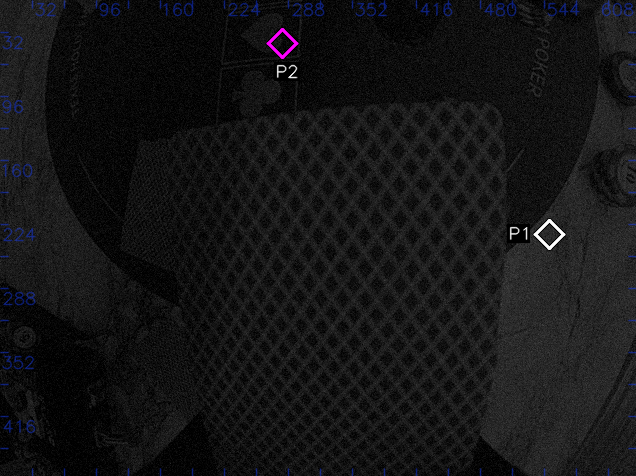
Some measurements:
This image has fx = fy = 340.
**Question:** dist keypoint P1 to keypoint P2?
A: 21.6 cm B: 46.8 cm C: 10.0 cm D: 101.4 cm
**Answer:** A

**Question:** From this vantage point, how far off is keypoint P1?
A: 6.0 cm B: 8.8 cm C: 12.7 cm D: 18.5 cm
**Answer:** D

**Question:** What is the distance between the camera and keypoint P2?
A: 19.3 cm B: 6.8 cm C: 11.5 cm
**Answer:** A

